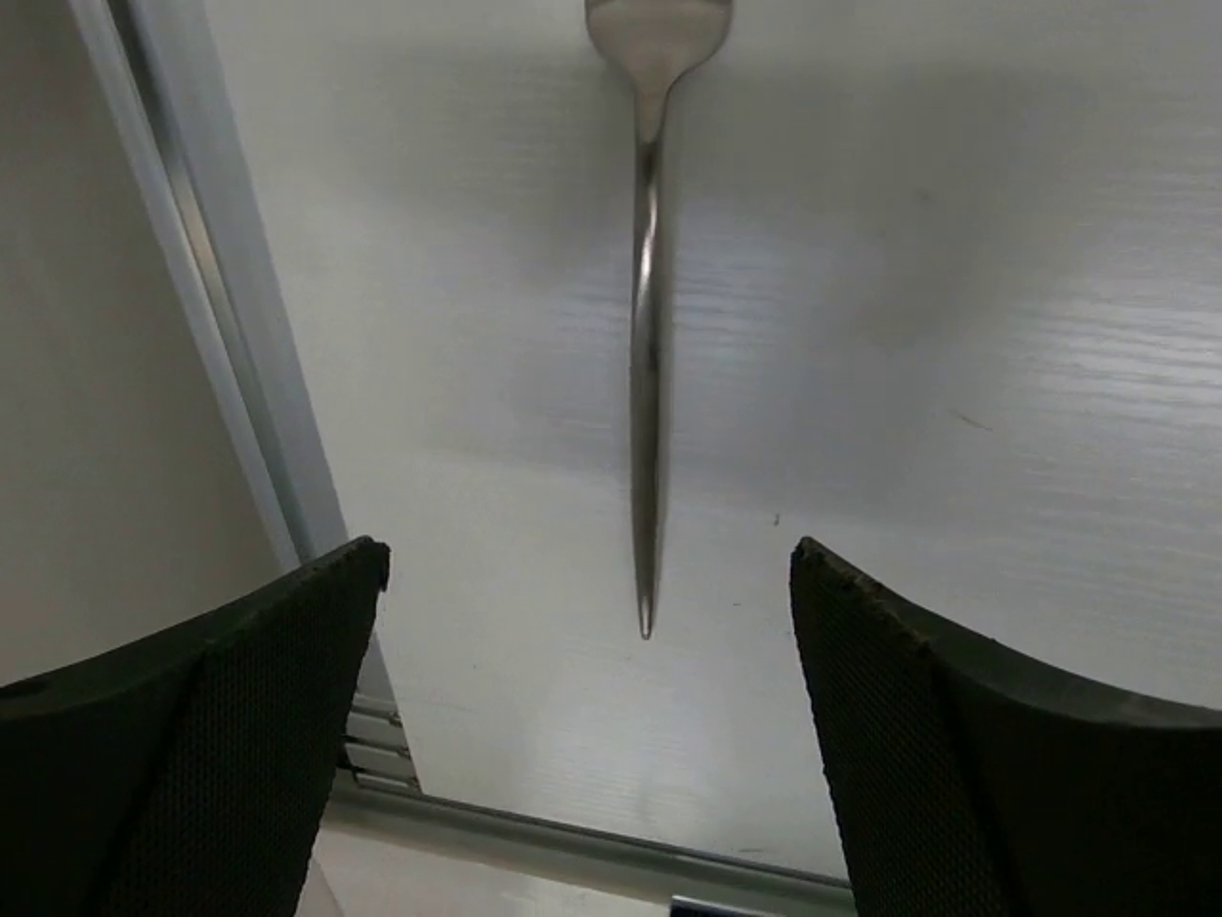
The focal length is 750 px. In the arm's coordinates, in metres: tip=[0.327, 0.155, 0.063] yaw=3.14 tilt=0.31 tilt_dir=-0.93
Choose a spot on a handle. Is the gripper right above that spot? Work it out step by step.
Handle: at (648, 383)
Where the gripper would land: (629, 407)
Error right in the image ≈ 0.005 m
Error up in the image ≈ 0.008 m
Image right, in the arm's axes = (cos(yaw), sin(yaw)) = (cos(3.14), sin(3.14)) = (-1.000, 0.002)
Image up, in the arm's axes = (-sin(yaw), cos(yaw)) = (-0.002, -1.000)
Move = error right · image right + error up · image up = 0.005 · (-1.000, 0.002) + 0.008 · (-0.002, -1.000) = (-0.005, -0.008) m
Target = tip + move = (0.327, 0.155) + (-0.005, -0.008) = (0.322, 0.147) m
Distance to move = √((-0.005)² + (-0.008)²) = 0.009 m
Lined up (within 0.02 m)? 0.009 < 0.02, so yes
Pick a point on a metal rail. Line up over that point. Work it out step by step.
Metal rail: at (231, 344)
Where the gripper would land: (629, 407)
Error right in the image ≈ -0.123 m
Error up in the image ≈ 0.000 m
Image right, in the arm's axes = (cos(yaw), sin(yaw)) = (cos(3.14), sin(3.14)) = (-1.000, 0.002)
Image up, in the arm's axes = (-sin(yaw), cos(yaw)) = (-0.002, -1.000)
Move = error right · image right + error up · image up = -0.123 · (-1.000, 0.002) + 0.000 · (-0.002, -1.000) = (0.123, 0.000) m
Target = tip + move = (0.327, 0.155) + (0.123, 0.000) = (0.450, 0.155) m
Distance to move = √(0.123² + 0.000²) = 0.123 m
Lined up before the move (within 0.02 m)? 0.123 ≥ 0.02, so no
